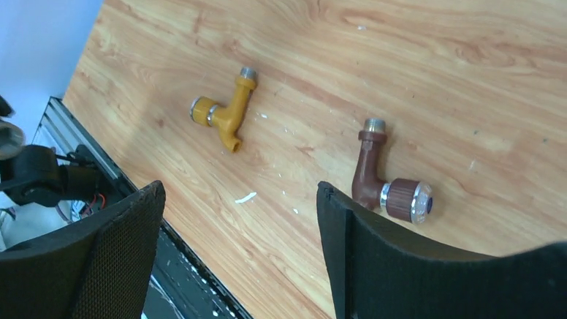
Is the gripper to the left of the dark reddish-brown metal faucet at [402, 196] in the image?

Yep.

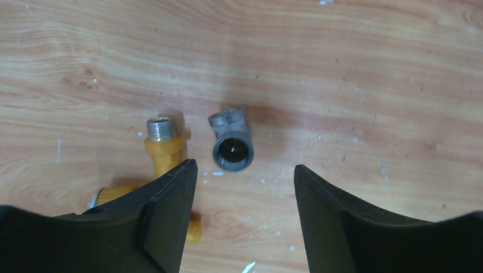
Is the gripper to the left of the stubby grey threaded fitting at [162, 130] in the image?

Nope.

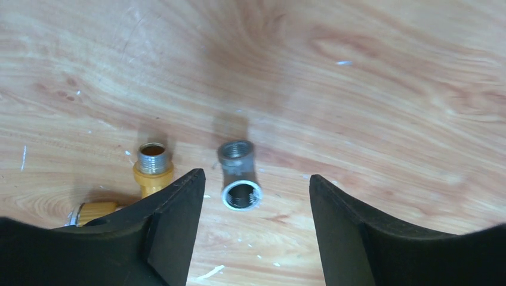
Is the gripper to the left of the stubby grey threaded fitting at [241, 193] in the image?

Nope.

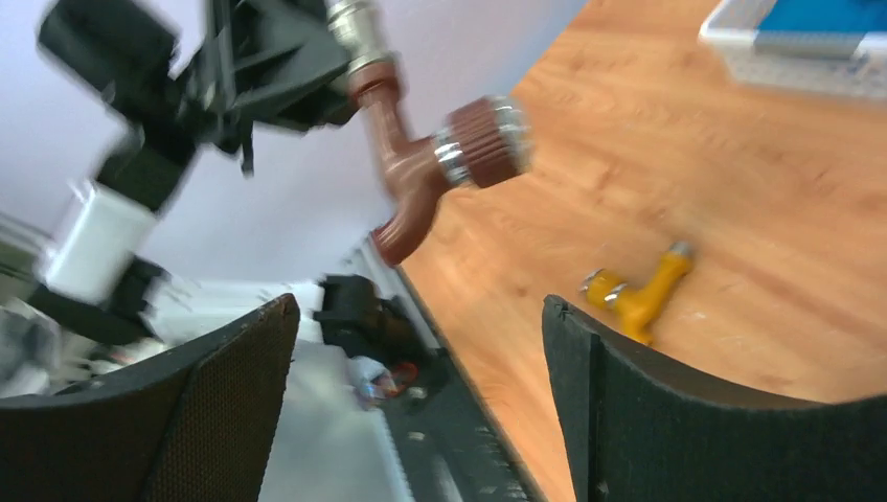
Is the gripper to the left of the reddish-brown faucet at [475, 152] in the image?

Yep.

